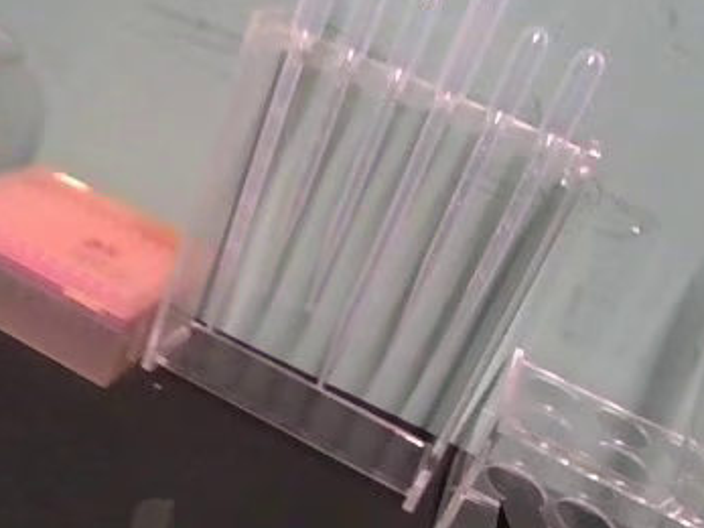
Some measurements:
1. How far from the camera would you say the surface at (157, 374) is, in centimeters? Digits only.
40.2
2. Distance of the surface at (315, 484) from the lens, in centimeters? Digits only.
37.6
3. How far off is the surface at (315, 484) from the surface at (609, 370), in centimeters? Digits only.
16.0
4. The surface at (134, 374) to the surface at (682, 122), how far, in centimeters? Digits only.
28.4
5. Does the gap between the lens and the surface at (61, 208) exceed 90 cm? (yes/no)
No.
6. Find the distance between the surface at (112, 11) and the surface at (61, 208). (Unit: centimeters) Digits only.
11.0
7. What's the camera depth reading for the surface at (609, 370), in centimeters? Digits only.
41.3
